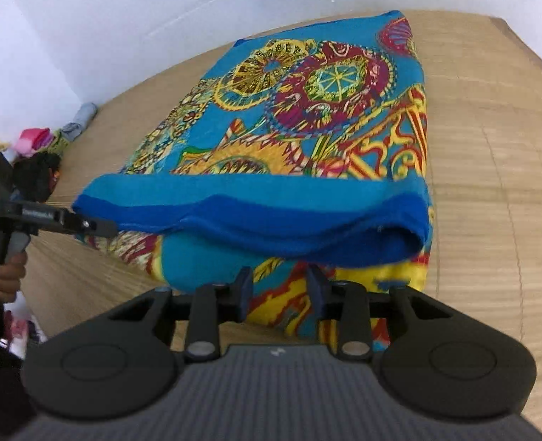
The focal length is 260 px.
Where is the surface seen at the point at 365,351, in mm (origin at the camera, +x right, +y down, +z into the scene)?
(24, 34, 59)

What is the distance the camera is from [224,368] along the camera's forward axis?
0.055 m

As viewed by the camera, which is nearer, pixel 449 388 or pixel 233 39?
pixel 449 388

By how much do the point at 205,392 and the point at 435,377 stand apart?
0.174 ft

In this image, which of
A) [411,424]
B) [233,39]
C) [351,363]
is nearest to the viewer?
[411,424]

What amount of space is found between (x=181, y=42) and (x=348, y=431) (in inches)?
33.25

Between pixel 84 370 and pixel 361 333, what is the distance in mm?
77

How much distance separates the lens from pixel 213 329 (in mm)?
71

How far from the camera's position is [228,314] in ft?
0.317

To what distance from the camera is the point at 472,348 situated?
50mm

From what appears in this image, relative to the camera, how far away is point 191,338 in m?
0.066

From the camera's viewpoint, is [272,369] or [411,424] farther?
[272,369]

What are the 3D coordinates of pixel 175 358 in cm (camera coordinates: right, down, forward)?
(-2.4, 3.4, 5.7)

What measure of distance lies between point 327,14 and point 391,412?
0.661 meters

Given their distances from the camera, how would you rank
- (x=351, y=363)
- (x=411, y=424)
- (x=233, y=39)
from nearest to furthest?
1. (x=411, y=424)
2. (x=351, y=363)
3. (x=233, y=39)

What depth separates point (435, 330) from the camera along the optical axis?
0.061 metres

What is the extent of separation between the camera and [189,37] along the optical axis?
1.932 feet

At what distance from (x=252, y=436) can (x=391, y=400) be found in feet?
0.099

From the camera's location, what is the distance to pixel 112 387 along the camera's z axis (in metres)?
0.043

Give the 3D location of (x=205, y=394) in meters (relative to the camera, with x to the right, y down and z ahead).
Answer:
(-0.014, 0.037, 0.047)

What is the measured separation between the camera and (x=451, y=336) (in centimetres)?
5.7
